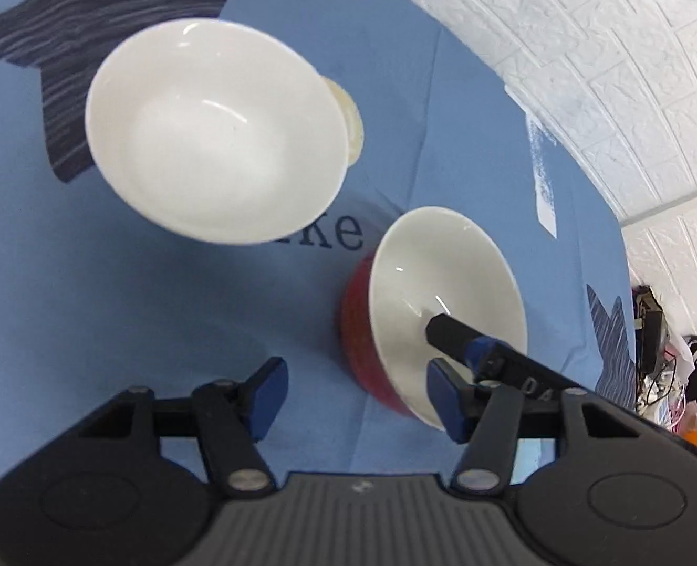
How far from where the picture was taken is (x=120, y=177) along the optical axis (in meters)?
0.12

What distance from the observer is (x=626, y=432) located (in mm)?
68

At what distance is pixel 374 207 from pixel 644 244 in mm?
677

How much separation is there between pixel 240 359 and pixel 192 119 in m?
0.12

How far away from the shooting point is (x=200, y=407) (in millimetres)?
86

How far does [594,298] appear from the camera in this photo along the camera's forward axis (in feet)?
1.33

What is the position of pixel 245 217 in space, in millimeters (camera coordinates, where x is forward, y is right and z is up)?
(156, -43, 27)

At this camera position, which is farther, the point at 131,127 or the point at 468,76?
the point at 468,76

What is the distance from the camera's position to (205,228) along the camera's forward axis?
133 mm

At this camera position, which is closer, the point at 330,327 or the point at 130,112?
the point at 130,112

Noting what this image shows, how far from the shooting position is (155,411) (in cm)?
8.6

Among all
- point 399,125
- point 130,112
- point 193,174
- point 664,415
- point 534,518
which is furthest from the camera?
point 664,415

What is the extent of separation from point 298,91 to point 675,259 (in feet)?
2.75

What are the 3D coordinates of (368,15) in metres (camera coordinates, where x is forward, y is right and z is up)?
(0.311, 0.017, 0.255)

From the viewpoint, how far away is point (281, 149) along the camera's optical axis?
18.2 cm

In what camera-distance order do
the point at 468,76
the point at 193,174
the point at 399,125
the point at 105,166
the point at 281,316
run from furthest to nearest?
the point at 468,76 > the point at 399,125 > the point at 281,316 > the point at 193,174 > the point at 105,166

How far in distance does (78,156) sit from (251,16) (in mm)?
167

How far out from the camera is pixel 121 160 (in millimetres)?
129

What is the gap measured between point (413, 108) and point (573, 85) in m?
0.29

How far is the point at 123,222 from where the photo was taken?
0.512 ft

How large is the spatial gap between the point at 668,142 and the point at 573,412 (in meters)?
0.59

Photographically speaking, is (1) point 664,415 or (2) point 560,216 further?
(1) point 664,415

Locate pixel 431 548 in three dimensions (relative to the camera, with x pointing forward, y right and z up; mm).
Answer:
(45, 11, -37)
